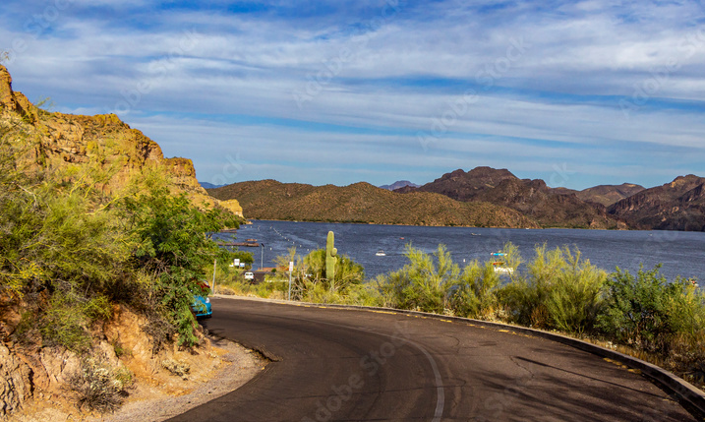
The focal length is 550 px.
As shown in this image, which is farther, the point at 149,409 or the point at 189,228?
the point at 189,228

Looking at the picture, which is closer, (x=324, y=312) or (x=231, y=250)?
(x=231, y=250)

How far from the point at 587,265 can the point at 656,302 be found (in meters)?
3.53

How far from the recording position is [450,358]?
11.4 m

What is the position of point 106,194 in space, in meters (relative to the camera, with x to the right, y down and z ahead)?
(-4.30, -0.29, 10.27)

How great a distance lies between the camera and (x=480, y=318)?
59.2 ft

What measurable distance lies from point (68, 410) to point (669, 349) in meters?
11.3

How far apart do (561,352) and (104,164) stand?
10.1m

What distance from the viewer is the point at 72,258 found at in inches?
324

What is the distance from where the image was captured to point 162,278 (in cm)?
1079

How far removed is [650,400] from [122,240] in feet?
28.9

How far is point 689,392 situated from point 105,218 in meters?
9.37

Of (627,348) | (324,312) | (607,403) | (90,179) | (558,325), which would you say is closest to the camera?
(607,403)

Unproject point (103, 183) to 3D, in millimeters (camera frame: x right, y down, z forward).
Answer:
(-4320, -478, 10205)

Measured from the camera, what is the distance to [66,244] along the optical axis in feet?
26.7

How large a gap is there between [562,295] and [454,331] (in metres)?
3.25

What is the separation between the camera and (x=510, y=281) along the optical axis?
1876 cm

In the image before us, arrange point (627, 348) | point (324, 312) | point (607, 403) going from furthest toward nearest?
point (324, 312) > point (627, 348) > point (607, 403)

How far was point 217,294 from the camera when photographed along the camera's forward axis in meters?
29.5

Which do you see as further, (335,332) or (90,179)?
(335,332)

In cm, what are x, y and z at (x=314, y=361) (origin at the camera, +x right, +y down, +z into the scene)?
(-77, 313, 1165)

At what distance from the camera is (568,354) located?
38.1ft

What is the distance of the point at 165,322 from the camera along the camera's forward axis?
34.4 feet
